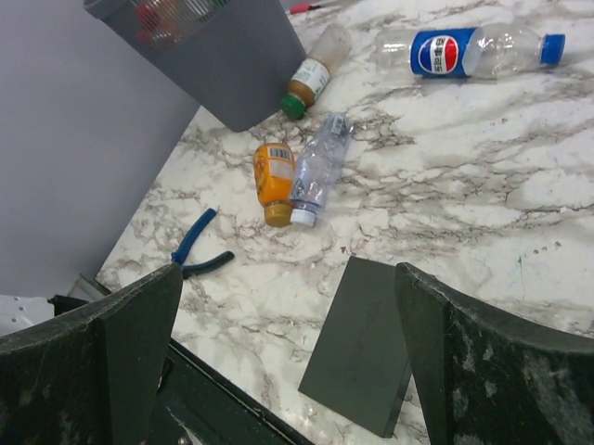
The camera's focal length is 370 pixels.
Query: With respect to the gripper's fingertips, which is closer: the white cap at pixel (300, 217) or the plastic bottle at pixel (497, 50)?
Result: the white cap
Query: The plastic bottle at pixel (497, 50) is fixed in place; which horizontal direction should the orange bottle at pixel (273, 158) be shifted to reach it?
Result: right
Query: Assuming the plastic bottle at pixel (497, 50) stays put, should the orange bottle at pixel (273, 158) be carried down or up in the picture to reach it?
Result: up
